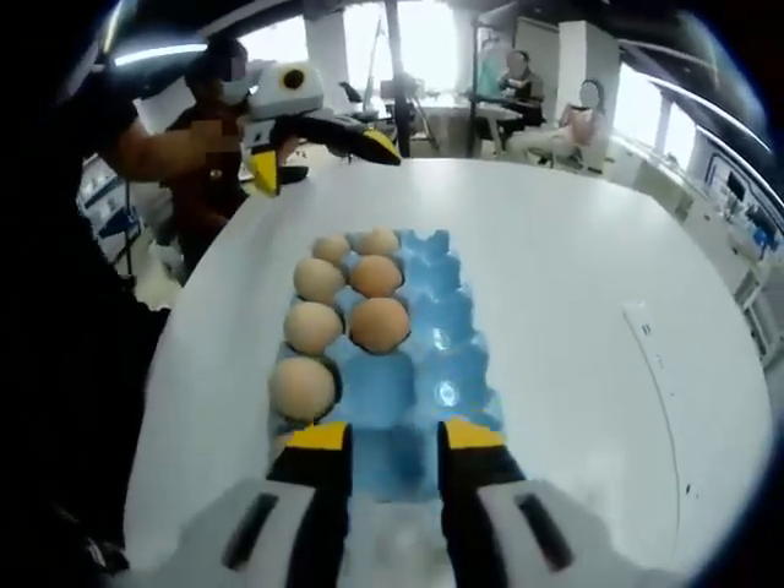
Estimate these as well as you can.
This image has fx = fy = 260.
(1) Compute the depth of the tan egg at x=316, y=278 in camera coordinates. Reply in plain English.
Solution: Looks like 19.6 cm.
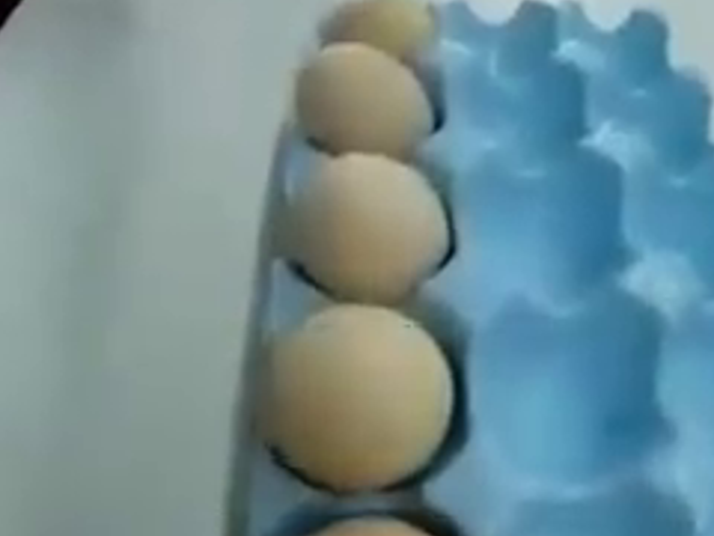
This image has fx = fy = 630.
(2) Compute the depth of the pale brown egg at x=385, y=22 in camera coordinates. Reply in plain English.
Solution: Looks like 19.9 cm.
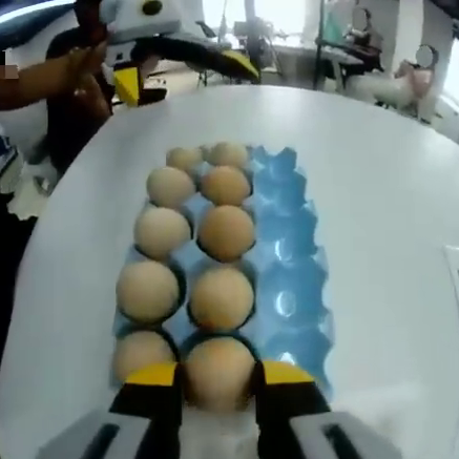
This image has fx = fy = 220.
(3) Compute the depth of the tan egg at x=222, y=294 in camera coordinates. Reply in plain English.
Solution: Looks like 12.1 cm.
